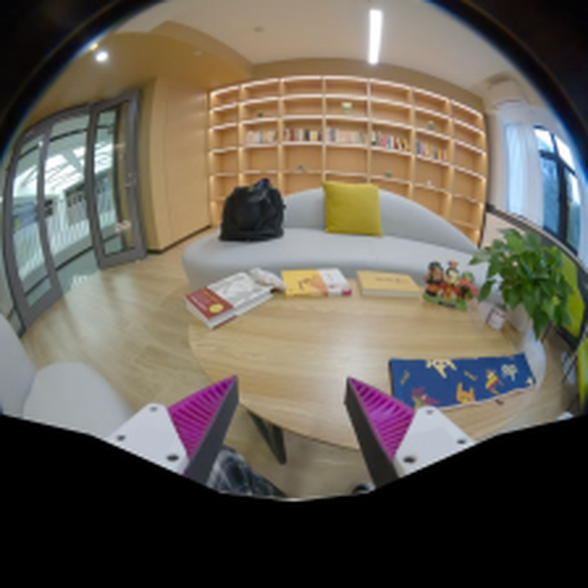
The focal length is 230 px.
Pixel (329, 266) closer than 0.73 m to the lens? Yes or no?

no

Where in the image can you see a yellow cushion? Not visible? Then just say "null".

(353, 208)

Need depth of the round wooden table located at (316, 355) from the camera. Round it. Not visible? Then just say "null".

around 0.5 m

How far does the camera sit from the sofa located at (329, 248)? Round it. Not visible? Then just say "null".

around 1.2 m

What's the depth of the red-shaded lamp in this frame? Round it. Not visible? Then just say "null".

null

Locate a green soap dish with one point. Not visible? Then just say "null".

null

